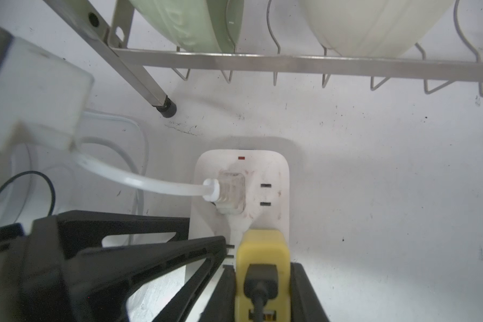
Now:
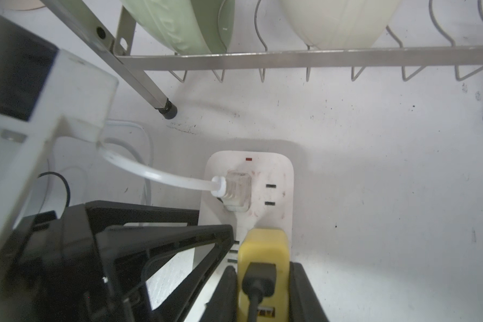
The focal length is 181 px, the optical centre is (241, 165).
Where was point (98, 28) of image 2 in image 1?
[91, 14]
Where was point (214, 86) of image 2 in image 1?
[218, 84]
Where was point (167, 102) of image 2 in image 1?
[166, 99]
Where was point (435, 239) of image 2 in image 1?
[442, 258]
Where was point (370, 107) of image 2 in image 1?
[382, 116]
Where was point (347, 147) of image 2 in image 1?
[357, 158]
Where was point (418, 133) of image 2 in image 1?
[429, 147]
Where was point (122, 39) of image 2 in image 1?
[118, 28]
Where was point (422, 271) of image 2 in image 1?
[427, 290]
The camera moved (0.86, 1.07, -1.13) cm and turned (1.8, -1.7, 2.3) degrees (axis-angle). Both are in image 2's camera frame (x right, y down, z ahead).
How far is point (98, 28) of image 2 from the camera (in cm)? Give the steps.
Match in image 1: (91, 14)
Lens distortion: small, but non-square pixels can throw off triangulation
Estimated depth ≈ 11.6 cm
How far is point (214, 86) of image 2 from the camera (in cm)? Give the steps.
Match in image 1: (218, 84)
Lens distortion: small, but non-square pixels can throw off triangulation
Estimated depth ≈ 20.3 cm
